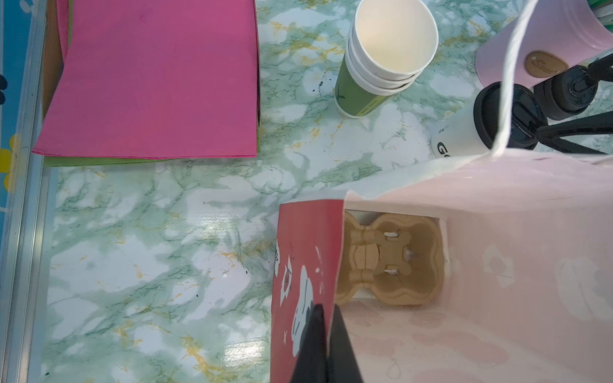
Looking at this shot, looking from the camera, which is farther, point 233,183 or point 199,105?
point 233,183

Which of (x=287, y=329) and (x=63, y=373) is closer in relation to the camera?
(x=287, y=329)

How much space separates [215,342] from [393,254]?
0.780 ft

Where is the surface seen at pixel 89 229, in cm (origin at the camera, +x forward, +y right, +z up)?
(30.5, -25.4, -4.1)

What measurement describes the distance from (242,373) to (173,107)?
30.5 cm

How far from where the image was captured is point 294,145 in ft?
1.151

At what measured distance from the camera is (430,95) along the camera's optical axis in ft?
1.284

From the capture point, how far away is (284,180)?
1.130 feet

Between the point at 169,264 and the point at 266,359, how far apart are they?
0.163m

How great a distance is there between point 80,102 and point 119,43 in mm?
75

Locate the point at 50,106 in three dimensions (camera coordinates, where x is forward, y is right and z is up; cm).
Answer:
(25.4, -25.3, 8.0)

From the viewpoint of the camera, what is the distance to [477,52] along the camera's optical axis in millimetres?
413

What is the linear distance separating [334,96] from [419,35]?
0.137 m

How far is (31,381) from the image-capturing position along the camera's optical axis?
0.284m

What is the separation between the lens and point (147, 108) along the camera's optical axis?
26.9 cm

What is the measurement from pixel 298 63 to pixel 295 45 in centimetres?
2.7

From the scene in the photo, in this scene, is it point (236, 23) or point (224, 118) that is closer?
point (224, 118)

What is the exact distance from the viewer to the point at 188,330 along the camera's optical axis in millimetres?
310

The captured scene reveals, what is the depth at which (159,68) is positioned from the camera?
11.03 inches

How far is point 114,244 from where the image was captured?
1.009 feet

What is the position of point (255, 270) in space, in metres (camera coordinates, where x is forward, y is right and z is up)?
(0.327, -0.065, -0.095)
